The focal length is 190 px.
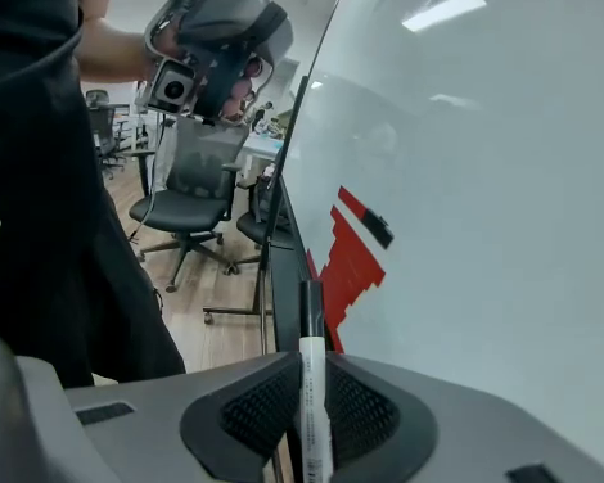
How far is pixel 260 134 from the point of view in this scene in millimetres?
2922

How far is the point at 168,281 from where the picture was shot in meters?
1.125

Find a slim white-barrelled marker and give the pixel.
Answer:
(312, 441)

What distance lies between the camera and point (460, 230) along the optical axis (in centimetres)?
6.8

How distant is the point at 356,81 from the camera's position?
0.615ft

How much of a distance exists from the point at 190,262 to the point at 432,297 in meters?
1.537

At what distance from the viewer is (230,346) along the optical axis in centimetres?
89.0

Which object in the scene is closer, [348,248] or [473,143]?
[473,143]

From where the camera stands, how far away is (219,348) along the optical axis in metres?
0.861

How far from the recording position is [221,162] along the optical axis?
4.245ft

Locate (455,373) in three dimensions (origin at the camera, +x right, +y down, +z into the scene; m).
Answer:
(0.062, 0.053, 0.054)

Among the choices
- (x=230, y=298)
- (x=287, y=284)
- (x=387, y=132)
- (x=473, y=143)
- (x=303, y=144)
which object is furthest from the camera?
(x=230, y=298)

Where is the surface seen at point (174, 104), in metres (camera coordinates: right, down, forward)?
(-0.123, -0.132, 0.152)

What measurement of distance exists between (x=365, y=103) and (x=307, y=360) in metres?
0.220

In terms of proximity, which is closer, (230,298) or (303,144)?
(303,144)

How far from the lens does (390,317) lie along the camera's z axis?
98 mm

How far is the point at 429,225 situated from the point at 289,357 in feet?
0.333

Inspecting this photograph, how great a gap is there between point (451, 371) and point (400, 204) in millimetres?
91
